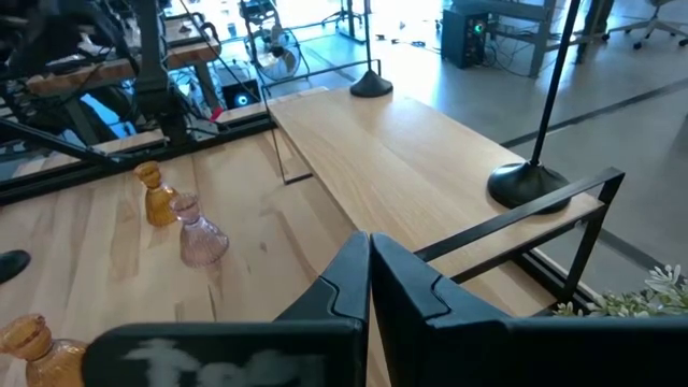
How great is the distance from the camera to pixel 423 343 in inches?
2.47

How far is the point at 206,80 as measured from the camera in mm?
1749

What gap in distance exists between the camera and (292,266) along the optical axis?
476mm

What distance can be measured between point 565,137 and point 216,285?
2.42 metres

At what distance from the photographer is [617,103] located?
2.49 m

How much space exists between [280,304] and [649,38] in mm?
4643

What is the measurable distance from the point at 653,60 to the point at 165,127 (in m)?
3.98

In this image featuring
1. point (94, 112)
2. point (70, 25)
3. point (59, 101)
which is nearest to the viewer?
point (70, 25)

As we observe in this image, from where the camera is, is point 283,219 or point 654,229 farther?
point 654,229

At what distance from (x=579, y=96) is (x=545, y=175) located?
9.708 feet

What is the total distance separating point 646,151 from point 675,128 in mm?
389

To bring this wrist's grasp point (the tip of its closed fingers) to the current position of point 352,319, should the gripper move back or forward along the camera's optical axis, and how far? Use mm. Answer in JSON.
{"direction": "back", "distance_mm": 51}

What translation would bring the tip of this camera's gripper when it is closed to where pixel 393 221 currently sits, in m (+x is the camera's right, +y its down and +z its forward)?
(0.035, 0.006, 0.196)

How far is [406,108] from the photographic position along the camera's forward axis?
49.1cm

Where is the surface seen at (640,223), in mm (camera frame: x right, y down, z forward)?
(1362, 133, 1579)

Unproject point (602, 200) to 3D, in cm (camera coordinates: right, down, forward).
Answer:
(22.0, 0.5, 29.2)

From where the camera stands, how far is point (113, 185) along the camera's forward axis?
0.69 m

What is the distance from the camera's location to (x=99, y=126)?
1.72 meters

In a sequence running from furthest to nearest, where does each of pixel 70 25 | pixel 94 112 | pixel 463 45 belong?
pixel 463 45
pixel 94 112
pixel 70 25

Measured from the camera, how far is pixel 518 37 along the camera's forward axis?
306.1 cm

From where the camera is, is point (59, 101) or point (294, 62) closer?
point (59, 101)

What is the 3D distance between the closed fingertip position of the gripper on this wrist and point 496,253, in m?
0.19

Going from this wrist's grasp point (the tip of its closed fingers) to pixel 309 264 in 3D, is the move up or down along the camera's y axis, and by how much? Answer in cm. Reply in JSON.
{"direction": "down", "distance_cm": 7.8}

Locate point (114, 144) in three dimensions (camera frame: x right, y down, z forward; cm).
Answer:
(-53.5, -11.6, 81.6)

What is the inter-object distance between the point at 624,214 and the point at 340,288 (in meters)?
2.05

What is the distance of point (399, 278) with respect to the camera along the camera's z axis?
0.246 feet
